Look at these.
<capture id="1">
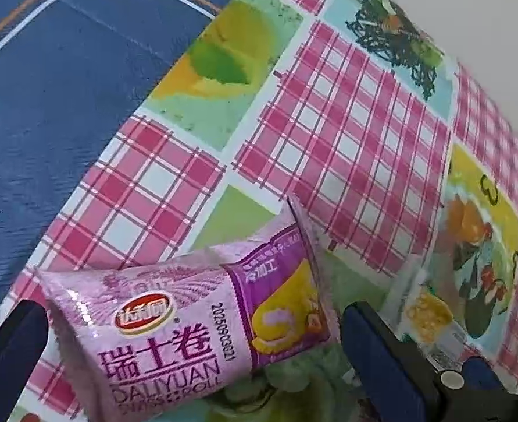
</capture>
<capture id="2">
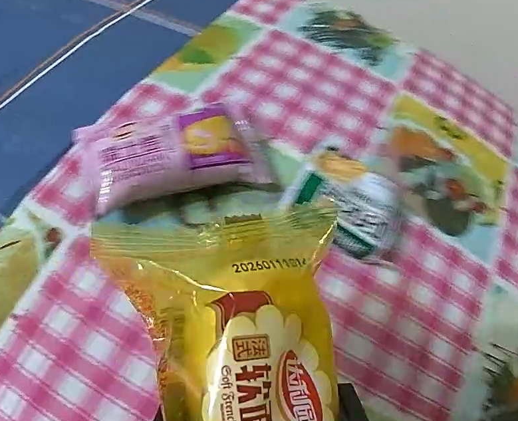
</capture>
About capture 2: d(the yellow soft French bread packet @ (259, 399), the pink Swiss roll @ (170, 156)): 16.4 cm.
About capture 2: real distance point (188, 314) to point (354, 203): 16.1 cm.
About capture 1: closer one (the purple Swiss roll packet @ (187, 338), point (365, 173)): The purple Swiss roll packet @ (187, 338).
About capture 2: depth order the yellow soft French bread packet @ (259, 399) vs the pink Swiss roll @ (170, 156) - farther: The pink Swiss roll.
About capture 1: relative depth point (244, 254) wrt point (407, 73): -10.8 cm.
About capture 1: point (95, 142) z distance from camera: 13.7 cm.
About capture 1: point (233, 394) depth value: 13.6 cm.
